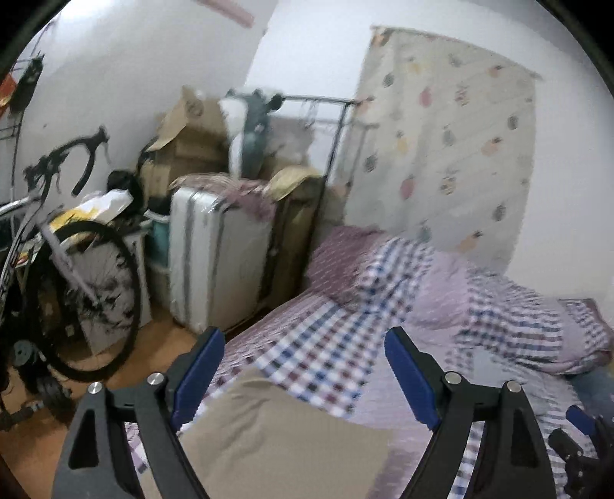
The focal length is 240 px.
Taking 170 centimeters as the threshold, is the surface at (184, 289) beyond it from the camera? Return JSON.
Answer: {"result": false}
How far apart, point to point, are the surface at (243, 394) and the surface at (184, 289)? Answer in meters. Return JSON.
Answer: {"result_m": 0.815}
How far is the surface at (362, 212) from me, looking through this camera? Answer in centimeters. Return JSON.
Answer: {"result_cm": 131.1}
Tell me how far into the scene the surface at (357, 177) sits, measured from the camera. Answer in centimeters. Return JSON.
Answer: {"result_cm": 127.4}
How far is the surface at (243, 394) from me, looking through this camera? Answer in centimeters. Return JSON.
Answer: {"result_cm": 29.9}
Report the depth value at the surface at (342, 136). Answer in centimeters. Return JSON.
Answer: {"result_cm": 125.4}
